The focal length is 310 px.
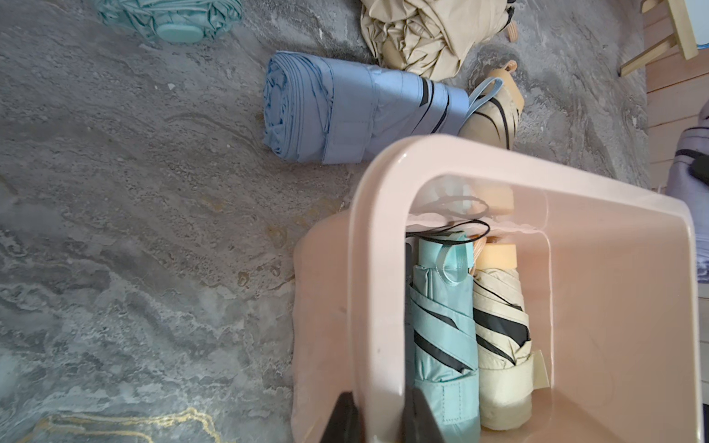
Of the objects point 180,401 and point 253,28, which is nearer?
point 180,401

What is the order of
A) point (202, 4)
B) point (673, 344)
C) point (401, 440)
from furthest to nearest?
point (673, 344)
point (202, 4)
point (401, 440)

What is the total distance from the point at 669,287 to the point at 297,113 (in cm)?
25.9

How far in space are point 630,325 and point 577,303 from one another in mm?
37

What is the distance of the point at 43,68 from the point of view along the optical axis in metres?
0.16

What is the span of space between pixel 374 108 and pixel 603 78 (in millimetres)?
484

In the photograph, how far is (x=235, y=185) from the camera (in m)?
0.20

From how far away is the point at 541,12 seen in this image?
0.38 metres

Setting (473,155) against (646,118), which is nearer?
(473,155)

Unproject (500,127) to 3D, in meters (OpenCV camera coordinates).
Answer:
(0.129, -0.077, 0.261)

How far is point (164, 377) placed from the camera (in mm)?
179

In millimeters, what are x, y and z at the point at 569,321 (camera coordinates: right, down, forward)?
(182, 79, 243)

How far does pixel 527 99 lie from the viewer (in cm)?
35.4

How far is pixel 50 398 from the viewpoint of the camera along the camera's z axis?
158mm

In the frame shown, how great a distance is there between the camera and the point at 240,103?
205mm

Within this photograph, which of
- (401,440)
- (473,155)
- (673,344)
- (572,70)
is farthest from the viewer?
(572,70)

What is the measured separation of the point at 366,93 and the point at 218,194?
0.11 metres

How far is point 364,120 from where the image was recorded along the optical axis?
0.630 ft

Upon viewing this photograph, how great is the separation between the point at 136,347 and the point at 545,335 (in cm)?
30.3

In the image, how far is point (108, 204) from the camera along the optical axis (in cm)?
17.2

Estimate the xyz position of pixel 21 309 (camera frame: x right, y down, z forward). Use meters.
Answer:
(-0.154, 0.039, 0.156)

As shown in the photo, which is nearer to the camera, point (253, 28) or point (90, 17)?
point (90, 17)

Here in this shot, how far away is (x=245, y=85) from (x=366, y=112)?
82 mm
